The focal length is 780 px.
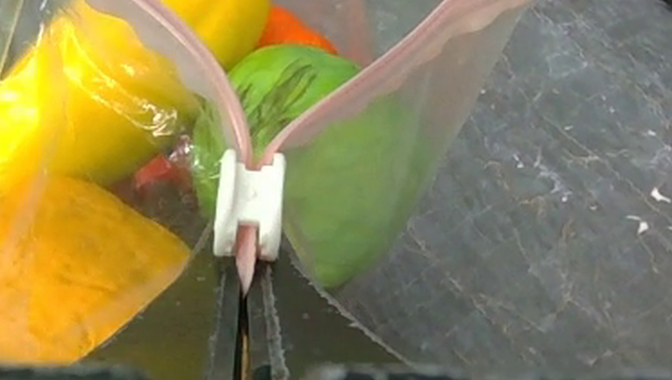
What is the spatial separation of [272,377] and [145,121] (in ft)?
0.519

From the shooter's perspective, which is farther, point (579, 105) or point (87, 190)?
point (579, 105)

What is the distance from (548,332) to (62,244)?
0.897 ft

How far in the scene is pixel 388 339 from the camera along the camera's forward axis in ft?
1.315

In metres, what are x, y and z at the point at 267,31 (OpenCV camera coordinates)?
(-0.025, -0.056, 0.271)

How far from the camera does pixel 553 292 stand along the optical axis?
41.8 cm

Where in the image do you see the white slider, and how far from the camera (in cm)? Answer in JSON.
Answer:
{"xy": [247, 208], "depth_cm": 11.5}

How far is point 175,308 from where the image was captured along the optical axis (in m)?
0.095

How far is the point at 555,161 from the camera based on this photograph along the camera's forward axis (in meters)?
0.469

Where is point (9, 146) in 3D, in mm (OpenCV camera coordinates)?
(-98, -13, 225)

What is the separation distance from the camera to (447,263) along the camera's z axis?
0.427m

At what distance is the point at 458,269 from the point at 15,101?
0.262 meters

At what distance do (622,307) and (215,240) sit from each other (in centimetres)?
34.2

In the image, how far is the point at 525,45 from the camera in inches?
20.68

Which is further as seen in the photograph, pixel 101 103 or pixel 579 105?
pixel 579 105

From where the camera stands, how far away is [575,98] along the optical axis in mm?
499

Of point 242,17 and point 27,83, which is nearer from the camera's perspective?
point 27,83

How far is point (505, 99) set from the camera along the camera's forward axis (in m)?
0.497
